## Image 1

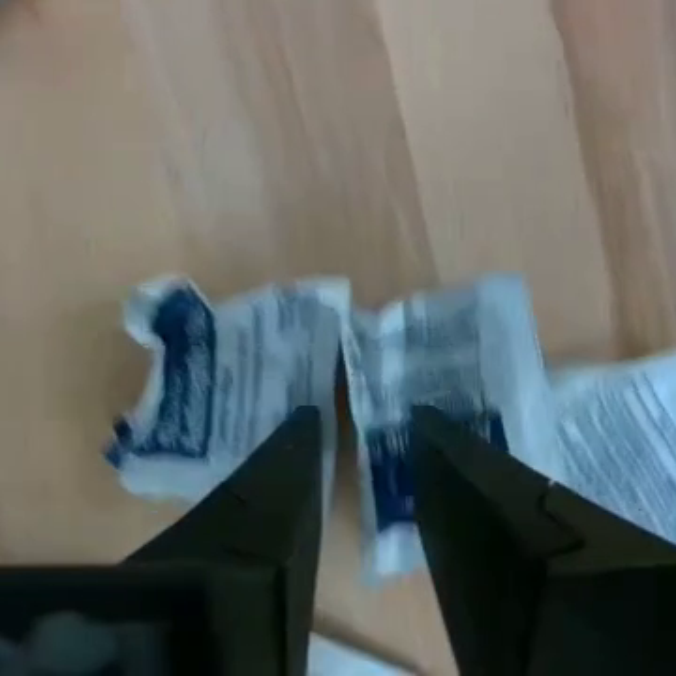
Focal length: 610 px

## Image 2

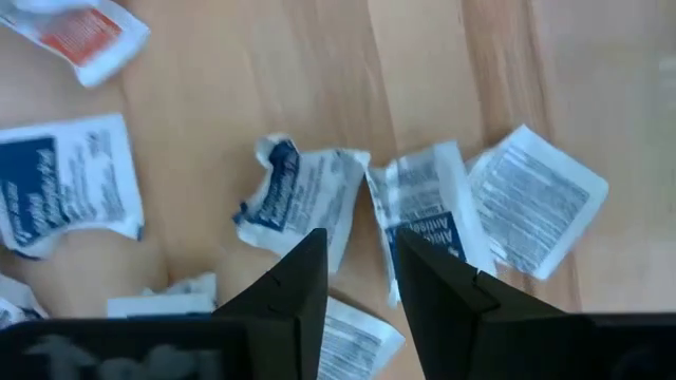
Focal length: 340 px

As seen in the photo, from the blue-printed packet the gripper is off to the right.
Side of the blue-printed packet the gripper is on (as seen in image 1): left
